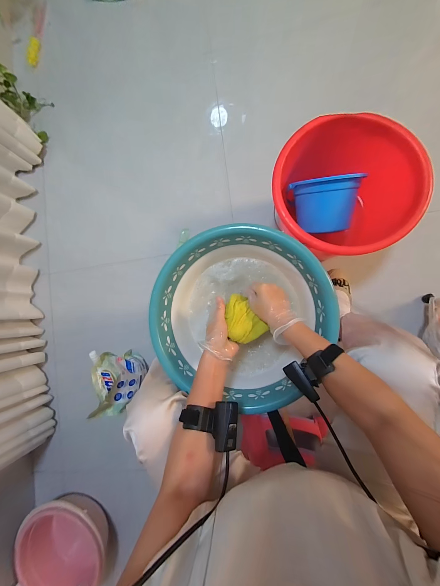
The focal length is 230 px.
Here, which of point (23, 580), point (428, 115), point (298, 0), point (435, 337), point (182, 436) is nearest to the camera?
point (182, 436)

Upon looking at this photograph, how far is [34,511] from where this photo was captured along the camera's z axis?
2.819ft

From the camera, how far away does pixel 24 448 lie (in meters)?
0.822

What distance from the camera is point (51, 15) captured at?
3.629ft

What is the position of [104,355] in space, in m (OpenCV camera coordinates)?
(-0.366, 0.199, 0.722)

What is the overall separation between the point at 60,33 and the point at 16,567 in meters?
2.184

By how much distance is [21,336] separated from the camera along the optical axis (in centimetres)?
86.9

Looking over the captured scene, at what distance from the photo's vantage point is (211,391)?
39.8 centimetres

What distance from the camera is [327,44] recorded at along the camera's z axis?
132.6 cm

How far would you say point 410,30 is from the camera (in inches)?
41.63

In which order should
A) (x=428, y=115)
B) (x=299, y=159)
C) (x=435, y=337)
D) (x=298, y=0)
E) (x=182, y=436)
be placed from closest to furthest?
(x=182, y=436)
(x=299, y=159)
(x=435, y=337)
(x=428, y=115)
(x=298, y=0)

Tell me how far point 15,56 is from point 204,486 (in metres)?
1.899

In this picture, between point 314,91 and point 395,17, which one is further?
point 314,91

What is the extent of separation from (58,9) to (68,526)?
2297mm

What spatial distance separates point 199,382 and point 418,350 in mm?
348

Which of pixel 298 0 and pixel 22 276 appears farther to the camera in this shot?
pixel 298 0

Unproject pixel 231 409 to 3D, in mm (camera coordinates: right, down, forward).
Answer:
(18, 185, 363)

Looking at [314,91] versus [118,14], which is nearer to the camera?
[118,14]

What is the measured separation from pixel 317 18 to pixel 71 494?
104.71 inches

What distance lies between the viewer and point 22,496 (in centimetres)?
87.3

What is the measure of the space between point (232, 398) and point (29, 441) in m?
0.870

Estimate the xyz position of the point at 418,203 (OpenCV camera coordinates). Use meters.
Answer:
(0.453, -0.205, 0.523)

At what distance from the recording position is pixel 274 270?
614 millimetres
